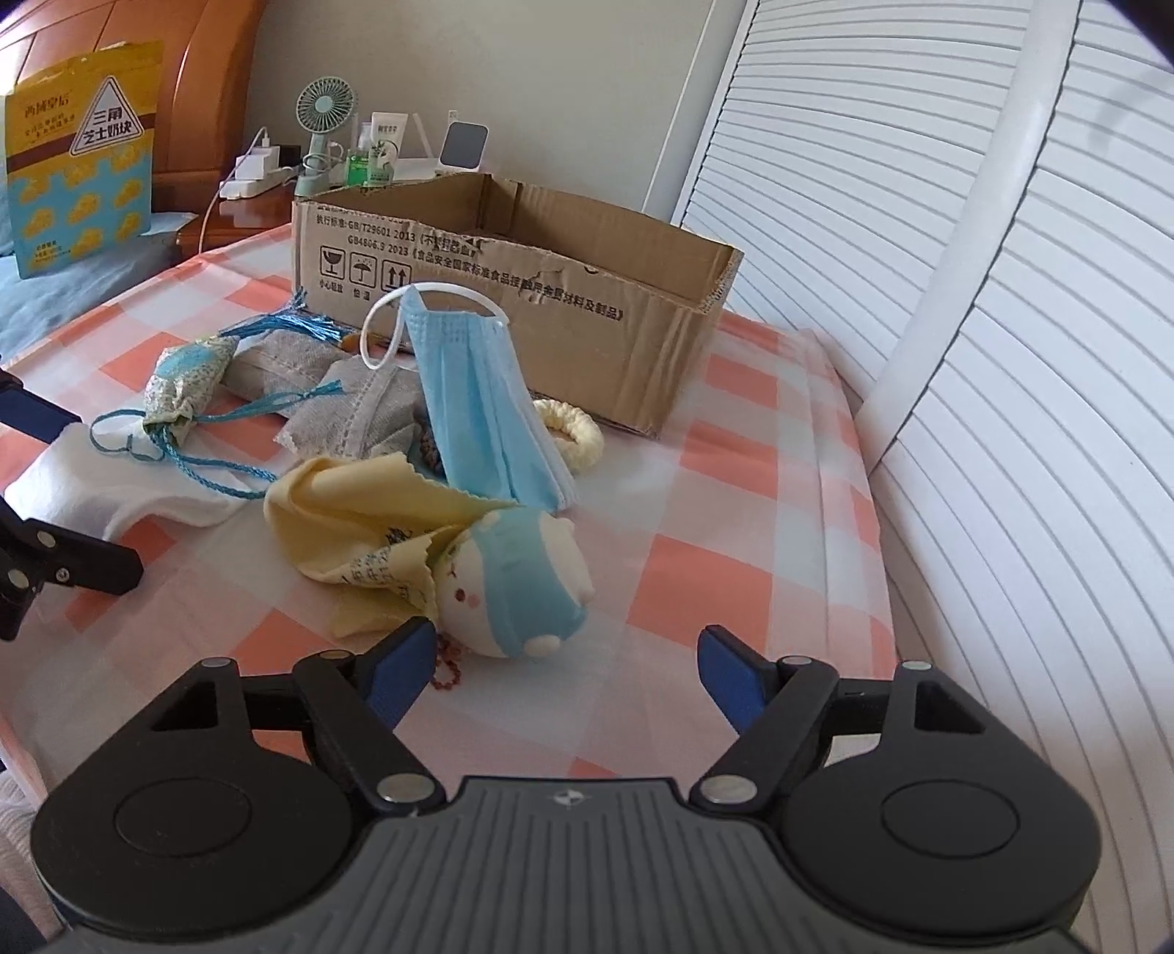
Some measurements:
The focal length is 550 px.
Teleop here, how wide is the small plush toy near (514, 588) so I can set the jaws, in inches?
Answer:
about 1.8in
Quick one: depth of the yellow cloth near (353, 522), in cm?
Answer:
about 16.8cm
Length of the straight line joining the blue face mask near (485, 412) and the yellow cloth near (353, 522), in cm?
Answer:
about 5.9cm
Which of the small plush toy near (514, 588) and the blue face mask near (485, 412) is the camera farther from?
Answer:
the blue face mask
